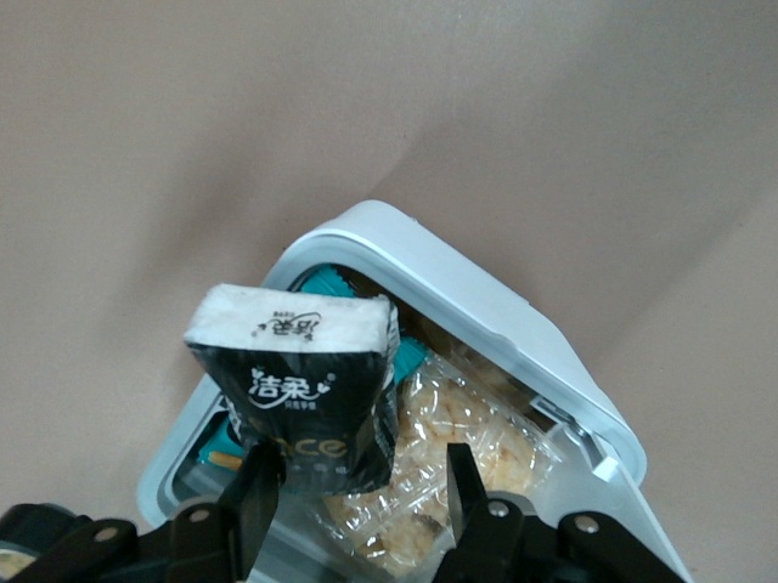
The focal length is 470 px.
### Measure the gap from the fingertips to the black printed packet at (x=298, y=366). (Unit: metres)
0.065

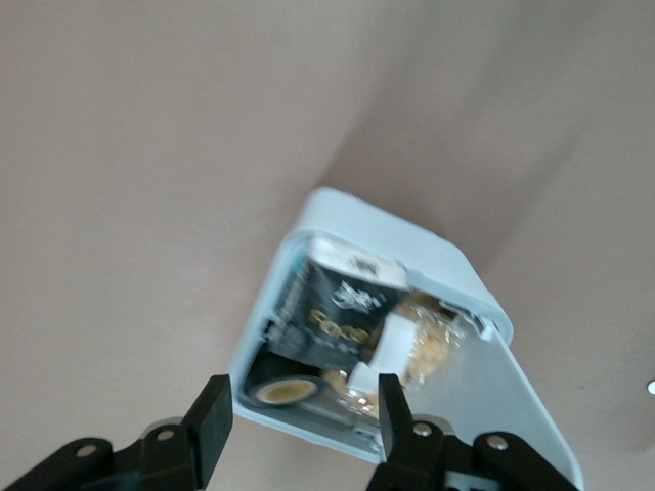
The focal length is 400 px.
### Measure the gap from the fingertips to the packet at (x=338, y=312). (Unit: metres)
0.052

